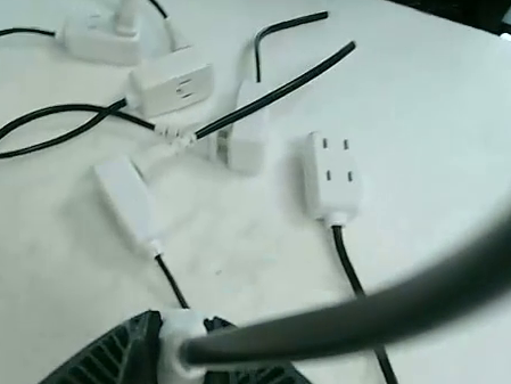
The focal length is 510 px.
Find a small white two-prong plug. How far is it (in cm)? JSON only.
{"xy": [175, 367], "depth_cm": 11.8}
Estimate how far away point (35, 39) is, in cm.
34.9
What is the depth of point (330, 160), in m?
0.284
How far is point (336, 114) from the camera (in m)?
0.331
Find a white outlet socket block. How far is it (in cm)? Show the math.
Position in the image: (332, 174)
Edge pixels: (304, 183), (357, 174)
Size in the image = sqrt((357 - 304)^2 + (183 - 174)^2) = 54 px
Actual size ≈ 2.9 cm
Depth = focal length * actual size / size in the image = 510 * 2.9 / 54 = 27.4 cm
